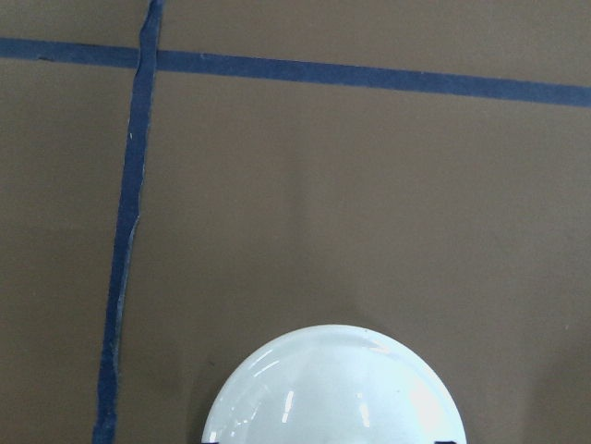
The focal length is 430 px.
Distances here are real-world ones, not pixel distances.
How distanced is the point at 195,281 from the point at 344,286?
66 millimetres

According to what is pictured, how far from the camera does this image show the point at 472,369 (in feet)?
0.616

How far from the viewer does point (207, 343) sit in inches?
7.37

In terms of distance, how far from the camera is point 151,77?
19.6 cm

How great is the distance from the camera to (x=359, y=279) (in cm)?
19.0

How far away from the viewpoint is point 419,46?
7.80 inches

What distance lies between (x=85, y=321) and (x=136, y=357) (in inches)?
1.08

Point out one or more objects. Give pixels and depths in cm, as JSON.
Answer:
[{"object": "lid", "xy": [332, 389], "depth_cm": 17.9}]

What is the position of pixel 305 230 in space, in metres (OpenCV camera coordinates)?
(0.004, 0.003, 0.191)

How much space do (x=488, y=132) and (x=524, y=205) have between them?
0.037 m

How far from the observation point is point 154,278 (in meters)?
0.189

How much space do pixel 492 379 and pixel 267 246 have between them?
11.5 centimetres

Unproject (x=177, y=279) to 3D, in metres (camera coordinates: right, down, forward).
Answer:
(-0.052, 0.025, 0.189)

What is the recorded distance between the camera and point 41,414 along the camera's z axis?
184mm

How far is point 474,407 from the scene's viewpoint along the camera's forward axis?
187 millimetres
